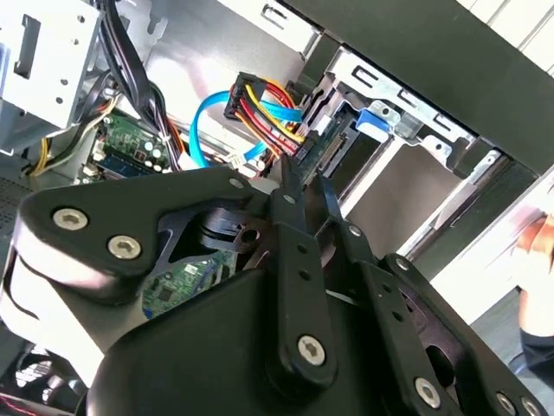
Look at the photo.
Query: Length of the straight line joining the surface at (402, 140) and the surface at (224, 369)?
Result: 155 mm.
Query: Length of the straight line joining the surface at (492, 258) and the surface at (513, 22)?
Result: 259 mm.
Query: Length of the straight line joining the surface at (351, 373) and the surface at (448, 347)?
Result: 40 mm.
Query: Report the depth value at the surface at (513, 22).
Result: 289 mm.
